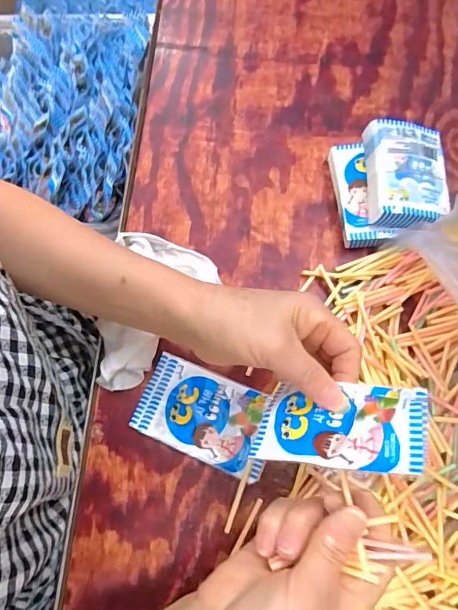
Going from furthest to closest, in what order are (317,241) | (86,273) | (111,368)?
(317,241), (111,368), (86,273)

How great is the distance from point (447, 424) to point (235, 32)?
0.478 meters

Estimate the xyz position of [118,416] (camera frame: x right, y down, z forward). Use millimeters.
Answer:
(-95, 96, 372)

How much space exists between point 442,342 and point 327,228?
0.489 ft

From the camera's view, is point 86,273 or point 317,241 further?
point 317,241

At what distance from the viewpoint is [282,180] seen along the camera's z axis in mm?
448

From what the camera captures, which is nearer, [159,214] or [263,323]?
[263,323]

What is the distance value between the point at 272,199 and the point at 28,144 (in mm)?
324

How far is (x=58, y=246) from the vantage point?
0.309 m

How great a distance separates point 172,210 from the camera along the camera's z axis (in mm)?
438

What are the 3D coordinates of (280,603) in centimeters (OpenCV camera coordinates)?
(2.7, 15.7, 22.8)

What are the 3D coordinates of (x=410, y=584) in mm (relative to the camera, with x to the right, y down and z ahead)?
(132, 203, 315)

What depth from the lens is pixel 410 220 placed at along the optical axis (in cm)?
38.9

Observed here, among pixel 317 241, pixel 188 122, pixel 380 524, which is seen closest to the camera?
pixel 380 524

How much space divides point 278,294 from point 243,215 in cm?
16.8

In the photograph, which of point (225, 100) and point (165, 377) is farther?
point (225, 100)

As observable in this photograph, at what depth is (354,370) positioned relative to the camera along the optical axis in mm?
287

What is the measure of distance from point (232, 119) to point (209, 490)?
374mm

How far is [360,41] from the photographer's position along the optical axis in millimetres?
509

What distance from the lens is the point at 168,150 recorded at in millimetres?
459

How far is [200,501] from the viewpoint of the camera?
351mm

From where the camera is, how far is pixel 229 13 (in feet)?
1.702

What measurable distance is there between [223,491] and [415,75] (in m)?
0.485
